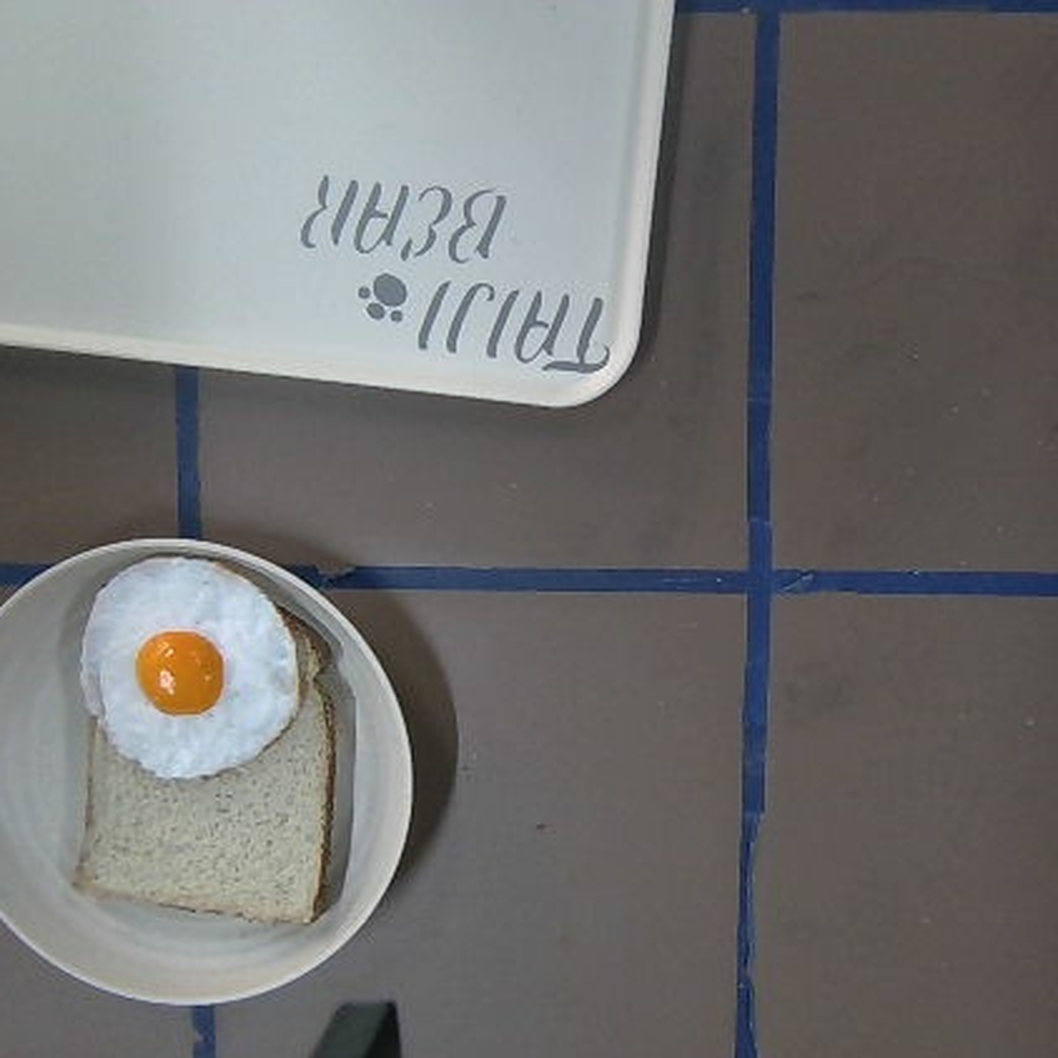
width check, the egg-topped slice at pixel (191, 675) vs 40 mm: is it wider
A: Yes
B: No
A: Yes
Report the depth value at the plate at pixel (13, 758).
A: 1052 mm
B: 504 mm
B: 504 mm
